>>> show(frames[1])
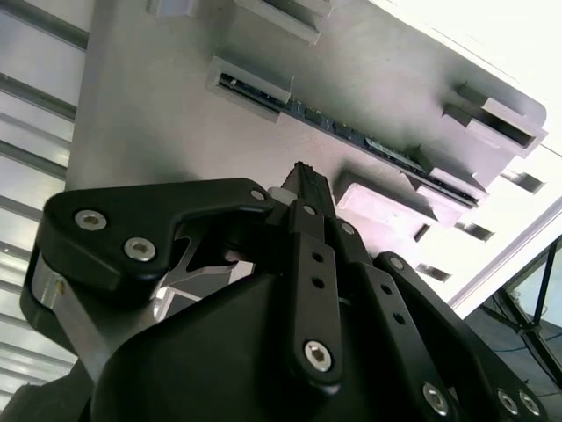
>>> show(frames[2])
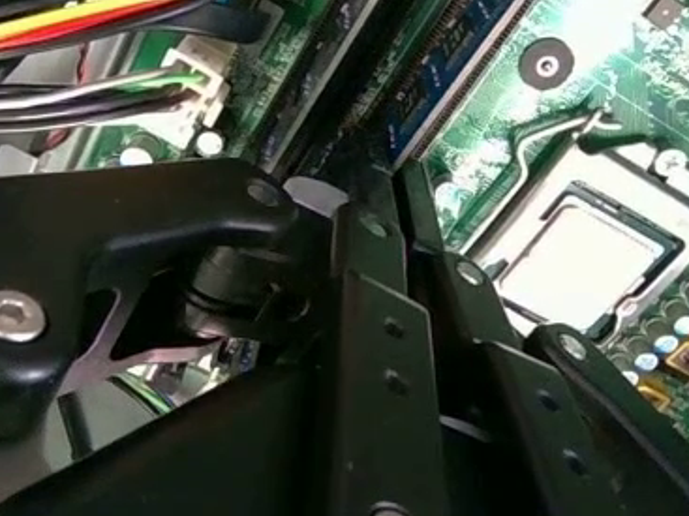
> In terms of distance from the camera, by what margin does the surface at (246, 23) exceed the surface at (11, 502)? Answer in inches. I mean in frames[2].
2.7 in.
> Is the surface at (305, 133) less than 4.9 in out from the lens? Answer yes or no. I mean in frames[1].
No.
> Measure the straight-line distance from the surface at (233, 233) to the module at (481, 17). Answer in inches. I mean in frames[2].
2.8 in.
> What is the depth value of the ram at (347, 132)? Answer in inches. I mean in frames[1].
6.5 in.
